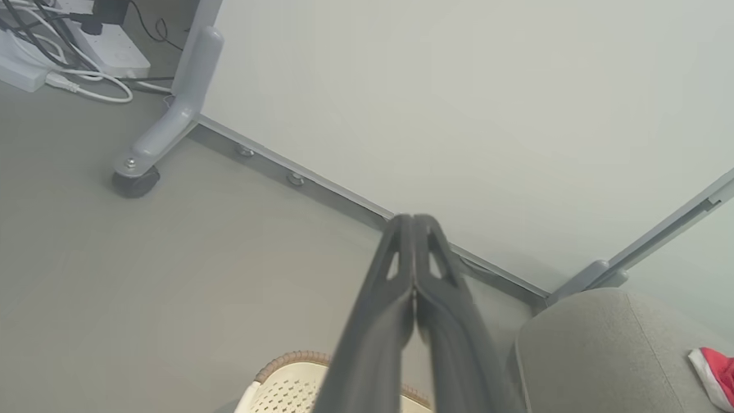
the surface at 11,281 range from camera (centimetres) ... 52.5
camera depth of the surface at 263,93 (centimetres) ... 73.6
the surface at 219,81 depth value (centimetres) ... 73.1
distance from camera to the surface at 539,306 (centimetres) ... 102.6
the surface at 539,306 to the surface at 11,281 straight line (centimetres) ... 103.5
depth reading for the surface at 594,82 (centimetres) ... 64.2
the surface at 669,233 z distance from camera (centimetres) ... 83.0
